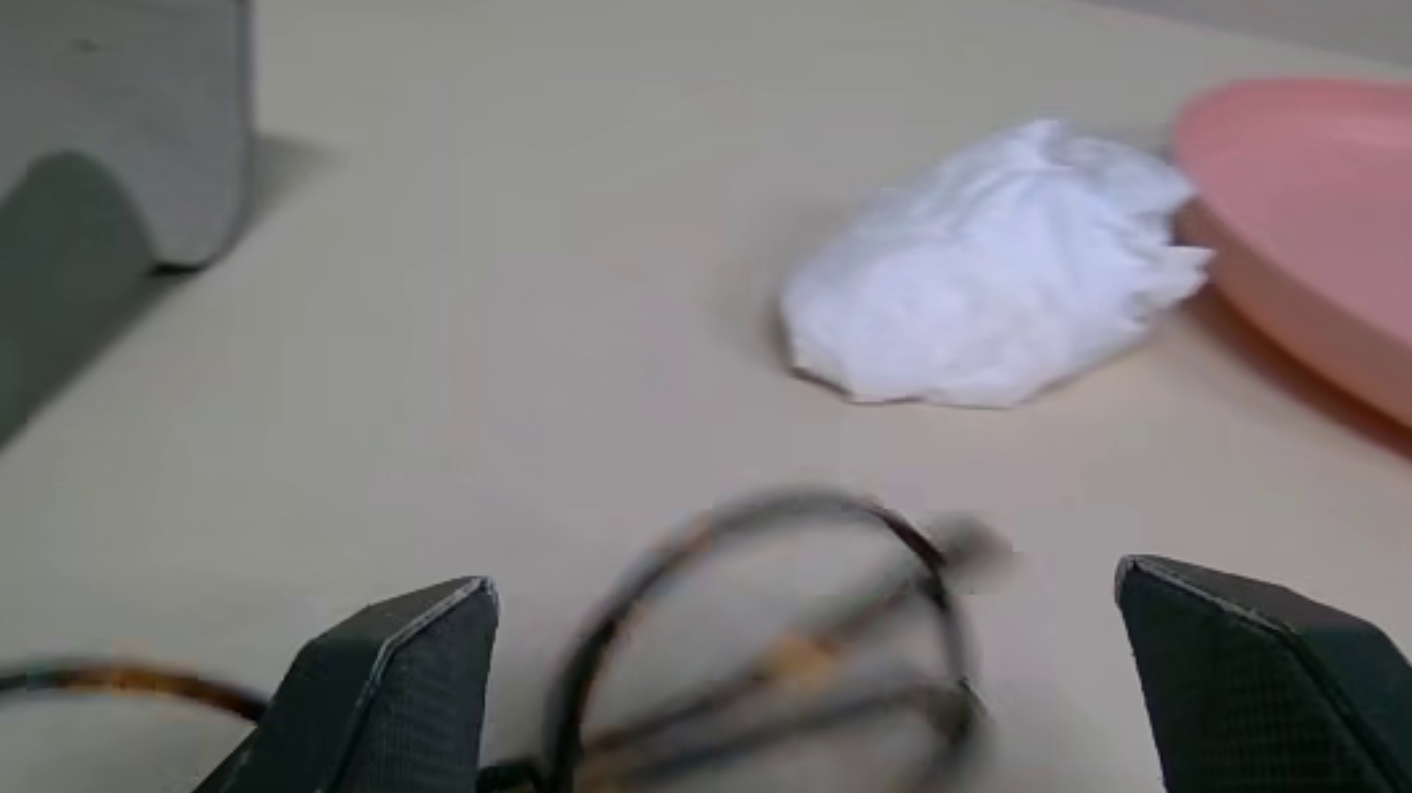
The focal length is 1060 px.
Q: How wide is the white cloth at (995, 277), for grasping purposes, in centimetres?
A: Roughly 5.0 cm.
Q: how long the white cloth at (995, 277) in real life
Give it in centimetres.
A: I make the white cloth at (995, 277) about 9.2 cm.
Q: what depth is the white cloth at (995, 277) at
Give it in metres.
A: Approximately 0.210 m.
